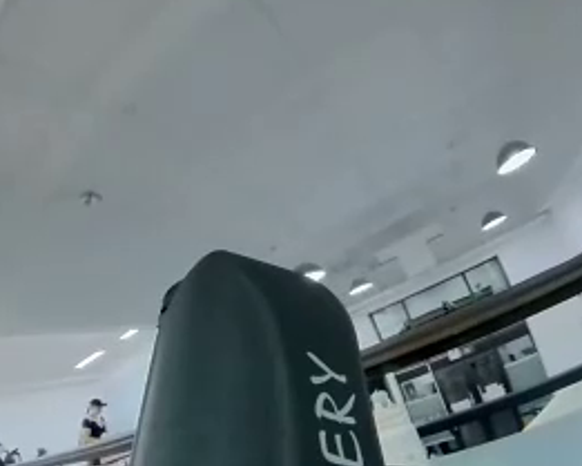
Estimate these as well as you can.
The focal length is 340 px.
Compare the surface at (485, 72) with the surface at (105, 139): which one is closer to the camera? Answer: Of the surface at (485, 72) and the surface at (105, 139), the lower depth value goes to the surface at (105, 139).
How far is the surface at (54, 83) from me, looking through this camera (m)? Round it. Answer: From where the picture was taken, the surface at (54, 83) is about 2.3 meters away.
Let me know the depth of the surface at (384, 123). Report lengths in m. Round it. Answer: From the viewpoint of this photo, the surface at (384, 123) is 4.5 meters away.
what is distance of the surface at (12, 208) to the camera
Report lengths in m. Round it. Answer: The distance from the camera to the surface at (12, 208) is 2.9 meters.
